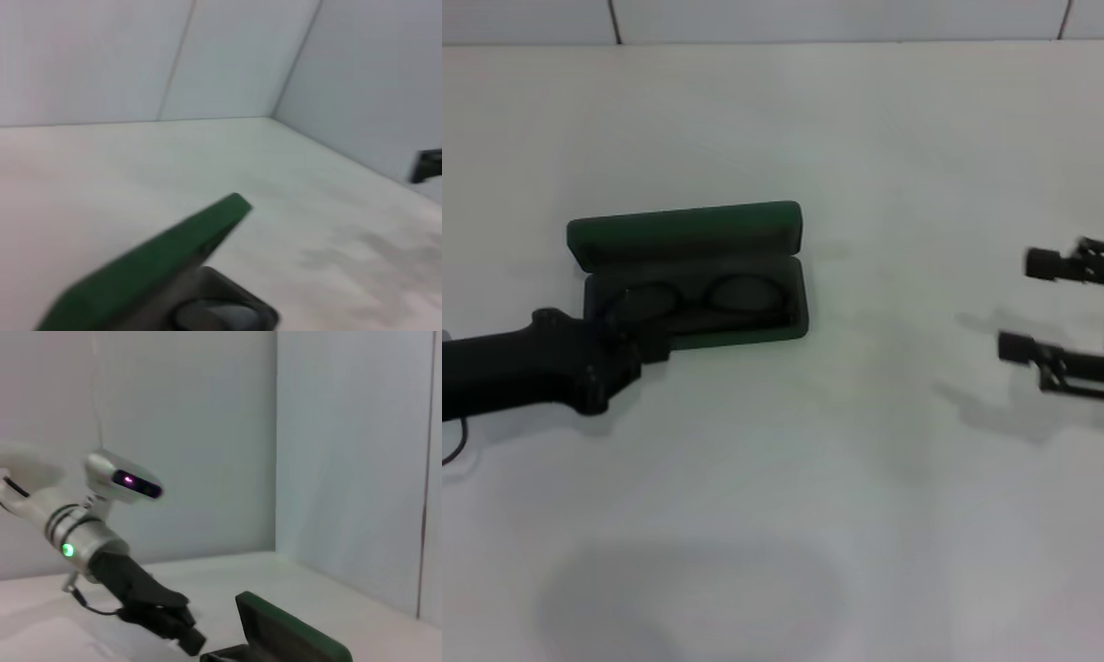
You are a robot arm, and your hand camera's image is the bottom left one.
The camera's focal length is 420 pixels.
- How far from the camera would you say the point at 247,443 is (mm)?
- About 844 mm from the camera.
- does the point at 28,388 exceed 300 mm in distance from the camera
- Yep
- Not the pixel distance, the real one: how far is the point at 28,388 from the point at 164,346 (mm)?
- My estimate is 234 mm.
